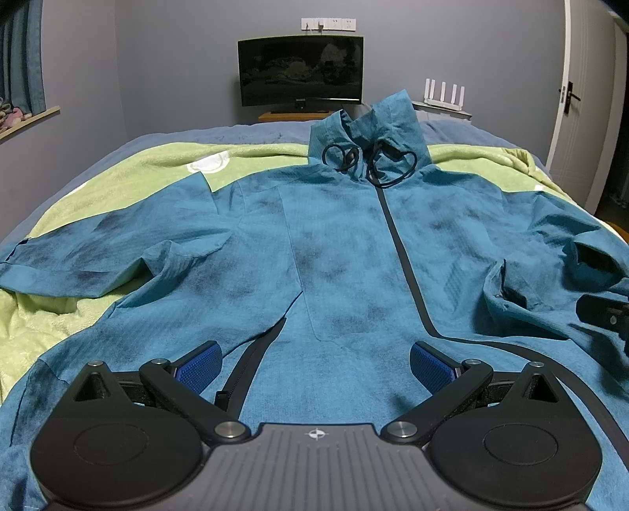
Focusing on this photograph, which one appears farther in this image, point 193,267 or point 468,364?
point 193,267

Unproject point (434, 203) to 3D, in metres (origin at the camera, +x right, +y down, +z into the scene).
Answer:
(0.240, -0.151, 0.569)

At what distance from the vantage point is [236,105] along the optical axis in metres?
1.87

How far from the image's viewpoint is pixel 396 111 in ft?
2.02

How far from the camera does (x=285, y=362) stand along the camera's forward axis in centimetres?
24.3

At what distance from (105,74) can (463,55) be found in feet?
8.90

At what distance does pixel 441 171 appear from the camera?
0.61 m

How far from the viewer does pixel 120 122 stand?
1803 mm

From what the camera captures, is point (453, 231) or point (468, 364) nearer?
point (468, 364)

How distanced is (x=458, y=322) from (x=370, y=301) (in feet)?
0.41

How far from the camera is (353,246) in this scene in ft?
1.60

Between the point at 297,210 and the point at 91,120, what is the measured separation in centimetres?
217.1

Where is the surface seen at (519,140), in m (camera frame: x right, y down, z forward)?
(1.557, -1.056, 1.720)

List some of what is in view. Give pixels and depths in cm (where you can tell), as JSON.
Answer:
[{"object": "white router", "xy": [442, 94], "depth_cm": 168.3}, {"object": "blue curtain", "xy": [21, 63]}, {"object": "pale green blanket", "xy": [129, 177], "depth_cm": 63.5}, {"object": "white door", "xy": [582, 98]}, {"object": "dark monitor", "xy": [300, 70], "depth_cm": 161.1}, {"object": "hood", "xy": [369, 129], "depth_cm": 64.8}]

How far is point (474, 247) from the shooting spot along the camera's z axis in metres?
0.45

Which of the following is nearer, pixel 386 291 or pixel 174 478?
pixel 174 478

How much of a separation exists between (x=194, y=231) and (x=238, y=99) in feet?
6.22

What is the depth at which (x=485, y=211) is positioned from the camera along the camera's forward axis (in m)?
0.54
